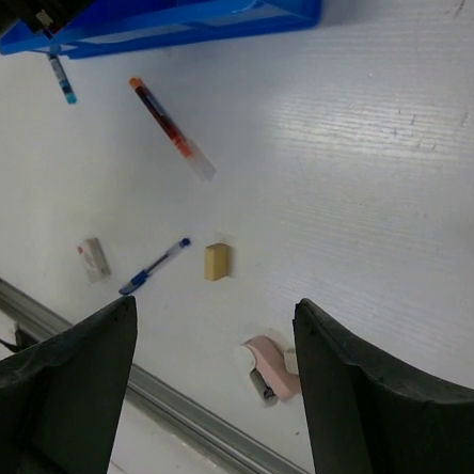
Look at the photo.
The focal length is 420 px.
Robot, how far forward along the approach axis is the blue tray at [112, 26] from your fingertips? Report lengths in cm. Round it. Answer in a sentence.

Only counting the approach direction, the blue tray at [112, 26] is forward of the fingertip plane by 26 cm.

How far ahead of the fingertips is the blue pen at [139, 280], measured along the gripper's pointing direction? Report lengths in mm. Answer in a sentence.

Projected onto the approach axis, the distance from the fingertips to the blue pen at [139, 280] comes to 220 mm.

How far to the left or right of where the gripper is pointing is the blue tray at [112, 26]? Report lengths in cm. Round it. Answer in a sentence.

Measured left/right from the fingertips, the blue tray at [112, 26] sits 9 cm left.

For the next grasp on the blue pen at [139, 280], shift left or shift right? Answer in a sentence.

Measured against the claw, the blue pen at [139, 280] lies left.

